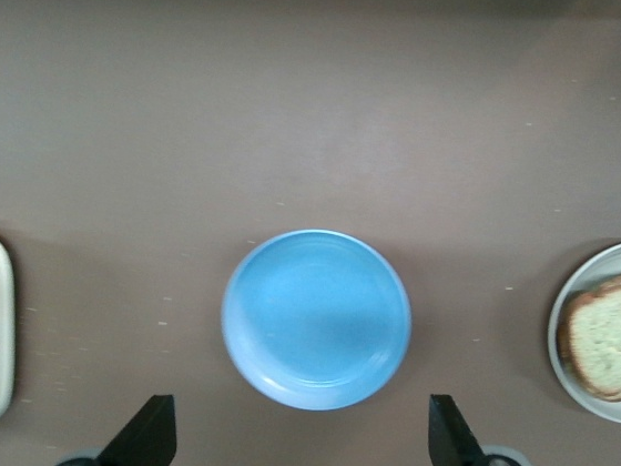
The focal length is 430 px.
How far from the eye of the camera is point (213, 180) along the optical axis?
1.567 feet

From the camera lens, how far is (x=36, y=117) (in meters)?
0.491

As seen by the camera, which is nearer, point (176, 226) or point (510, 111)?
point (510, 111)

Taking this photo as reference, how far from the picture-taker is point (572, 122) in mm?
433

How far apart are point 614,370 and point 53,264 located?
61.7cm

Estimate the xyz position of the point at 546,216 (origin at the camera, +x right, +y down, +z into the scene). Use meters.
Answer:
(0.251, -0.017, 0.445)

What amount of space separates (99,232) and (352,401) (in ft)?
1.118

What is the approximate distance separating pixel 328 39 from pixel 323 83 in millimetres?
46

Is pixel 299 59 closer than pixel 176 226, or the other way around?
pixel 299 59

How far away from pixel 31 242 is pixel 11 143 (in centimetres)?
11.3

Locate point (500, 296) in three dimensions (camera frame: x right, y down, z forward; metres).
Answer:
(0.208, 0.070, 0.458)

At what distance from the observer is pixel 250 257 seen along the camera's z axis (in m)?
0.458

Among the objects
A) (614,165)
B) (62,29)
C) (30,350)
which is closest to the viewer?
(614,165)

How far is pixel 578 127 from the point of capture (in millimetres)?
432

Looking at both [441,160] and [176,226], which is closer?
[441,160]

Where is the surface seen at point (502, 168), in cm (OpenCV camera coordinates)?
(20.3, -6.9, 44.4)

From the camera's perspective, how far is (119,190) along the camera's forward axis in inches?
19.28

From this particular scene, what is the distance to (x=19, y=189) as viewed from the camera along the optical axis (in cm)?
50.1

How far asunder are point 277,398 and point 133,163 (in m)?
0.305

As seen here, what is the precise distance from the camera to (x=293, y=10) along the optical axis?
0.452 m

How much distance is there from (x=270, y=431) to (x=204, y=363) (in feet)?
0.362

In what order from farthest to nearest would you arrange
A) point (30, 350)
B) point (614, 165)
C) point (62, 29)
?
point (30, 350) → point (62, 29) → point (614, 165)

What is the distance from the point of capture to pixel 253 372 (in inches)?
18.73
